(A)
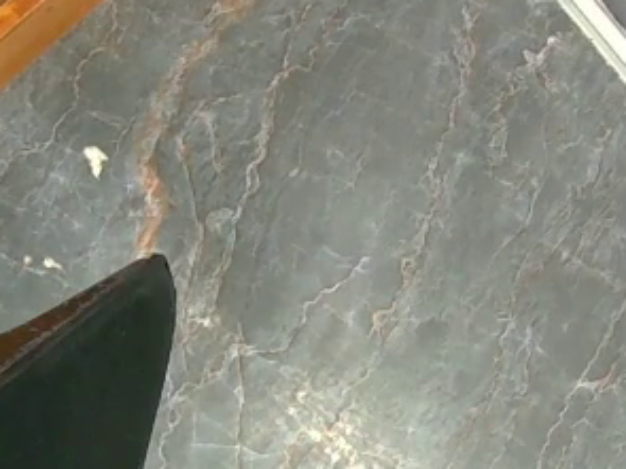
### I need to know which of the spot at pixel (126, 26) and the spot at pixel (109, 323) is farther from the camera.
the spot at pixel (126, 26)

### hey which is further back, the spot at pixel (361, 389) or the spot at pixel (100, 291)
the spot at pixel (361, 389)

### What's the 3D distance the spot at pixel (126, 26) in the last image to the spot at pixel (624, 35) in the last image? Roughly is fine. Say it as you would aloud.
two hundred thirty-six millimetres

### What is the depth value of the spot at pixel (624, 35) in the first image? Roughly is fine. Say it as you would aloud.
three hundred eighty-eight millimetres

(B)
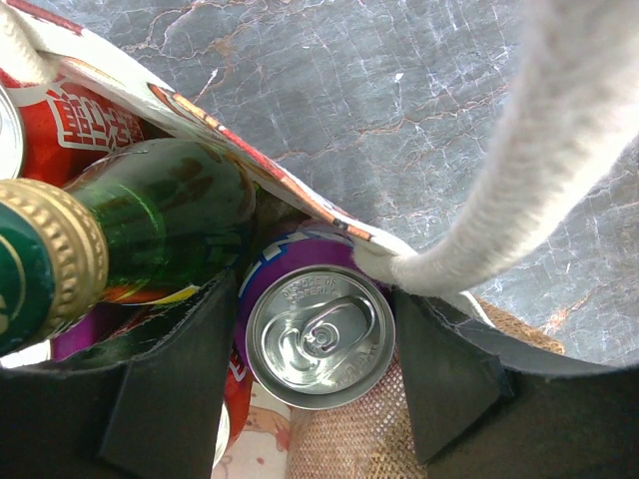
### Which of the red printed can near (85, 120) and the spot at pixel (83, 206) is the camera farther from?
the red printed can near (85, 120)

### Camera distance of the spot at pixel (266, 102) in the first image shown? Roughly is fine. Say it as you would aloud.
three hundred twelve millimetres

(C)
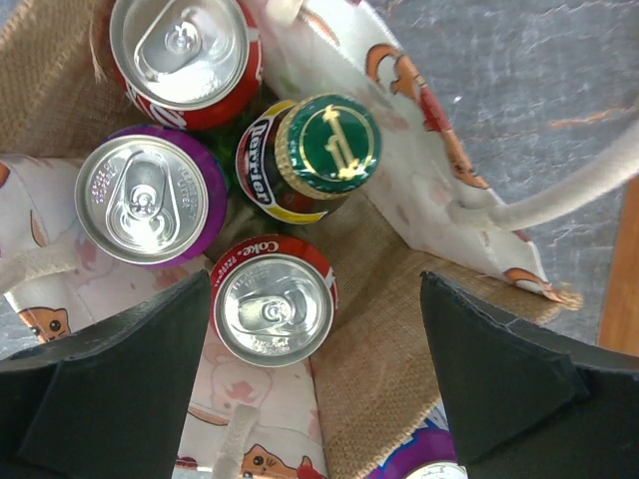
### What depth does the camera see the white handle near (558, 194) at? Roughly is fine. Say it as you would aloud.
one hundred fifteen millimetres

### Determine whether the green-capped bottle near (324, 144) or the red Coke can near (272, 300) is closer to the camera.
the green-capped bottle

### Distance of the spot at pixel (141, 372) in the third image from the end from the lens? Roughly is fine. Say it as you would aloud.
one hundred thirty-eight millimetres

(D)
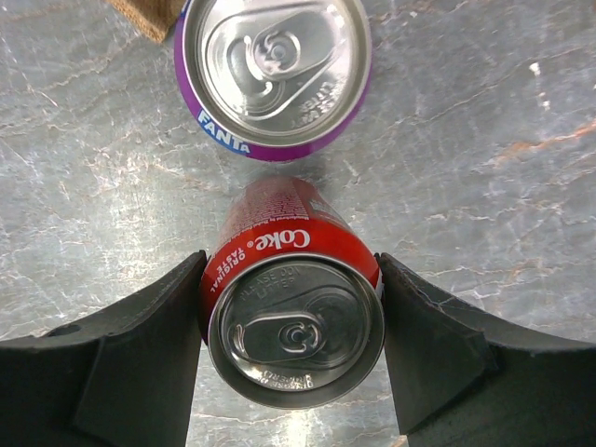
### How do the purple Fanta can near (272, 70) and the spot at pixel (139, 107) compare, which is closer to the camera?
the purple Fanta can near (272, 70)

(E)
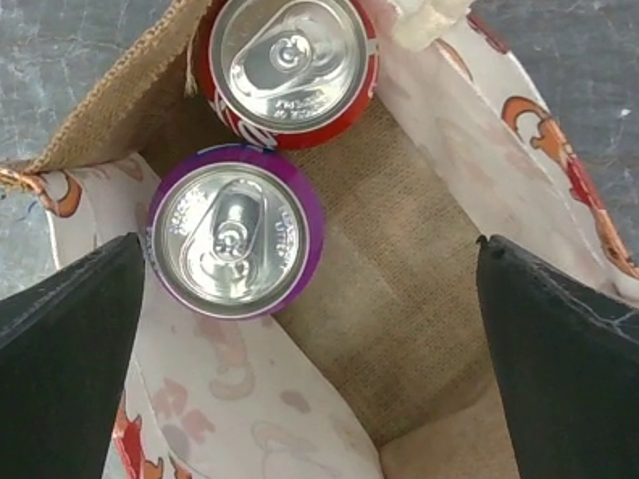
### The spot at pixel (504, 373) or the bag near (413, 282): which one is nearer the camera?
the spot at pixel (504, 373)

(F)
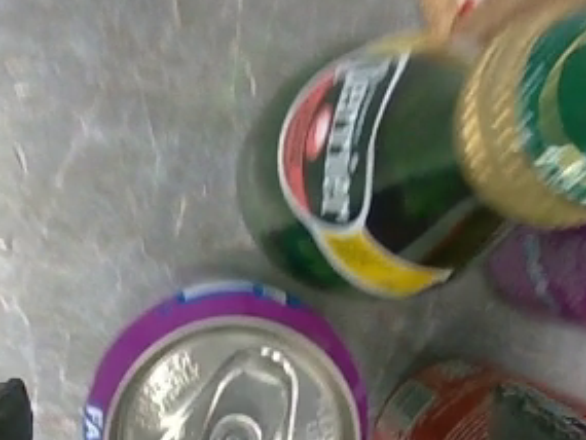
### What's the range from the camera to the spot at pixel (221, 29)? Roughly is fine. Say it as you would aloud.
two hundred seventy-nine millimetres

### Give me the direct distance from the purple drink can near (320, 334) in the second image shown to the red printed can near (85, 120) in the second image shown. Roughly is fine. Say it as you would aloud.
one hundred eleven millimetres

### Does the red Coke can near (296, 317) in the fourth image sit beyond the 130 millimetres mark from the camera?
no

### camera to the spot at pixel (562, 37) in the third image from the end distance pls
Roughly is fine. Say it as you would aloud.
two hundred twenty-one millimetres

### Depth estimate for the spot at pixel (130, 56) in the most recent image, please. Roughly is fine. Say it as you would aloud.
two hundred seventy-five millimetres

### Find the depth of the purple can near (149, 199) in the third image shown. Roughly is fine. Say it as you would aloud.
one hundred sixty millimetres

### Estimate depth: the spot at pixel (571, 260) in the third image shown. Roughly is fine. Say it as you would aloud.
three hundred twenty-six millimetres

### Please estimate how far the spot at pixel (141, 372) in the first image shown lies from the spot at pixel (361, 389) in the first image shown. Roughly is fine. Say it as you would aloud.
one hundred eighty-six millimetres

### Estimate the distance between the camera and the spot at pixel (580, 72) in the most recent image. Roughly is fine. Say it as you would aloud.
ninety-eight millimetres

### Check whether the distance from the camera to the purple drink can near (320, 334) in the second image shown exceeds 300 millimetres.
no

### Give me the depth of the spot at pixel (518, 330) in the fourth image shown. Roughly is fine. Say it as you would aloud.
seventy-seven millimetres

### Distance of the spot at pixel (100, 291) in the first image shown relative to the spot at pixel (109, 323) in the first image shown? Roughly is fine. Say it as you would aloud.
eight millimetres

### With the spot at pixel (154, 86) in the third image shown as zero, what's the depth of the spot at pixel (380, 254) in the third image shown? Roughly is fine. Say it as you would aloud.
one hundred forty-two millimetres

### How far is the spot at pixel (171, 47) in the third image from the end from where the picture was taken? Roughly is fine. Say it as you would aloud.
two hundred two millimetres

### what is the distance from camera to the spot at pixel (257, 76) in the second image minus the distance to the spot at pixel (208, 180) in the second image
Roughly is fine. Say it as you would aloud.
ninety millimetres

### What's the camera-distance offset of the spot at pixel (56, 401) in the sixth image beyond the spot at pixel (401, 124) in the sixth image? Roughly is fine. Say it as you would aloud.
one hundred twenty-nine millimetres

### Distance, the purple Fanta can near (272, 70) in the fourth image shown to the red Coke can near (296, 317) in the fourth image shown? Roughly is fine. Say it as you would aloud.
seventy-two millimetres

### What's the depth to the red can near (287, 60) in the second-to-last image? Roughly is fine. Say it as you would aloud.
two hundred seven millimetres

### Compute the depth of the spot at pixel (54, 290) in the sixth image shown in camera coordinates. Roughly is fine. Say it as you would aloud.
two hundred sixty-nine millimetres

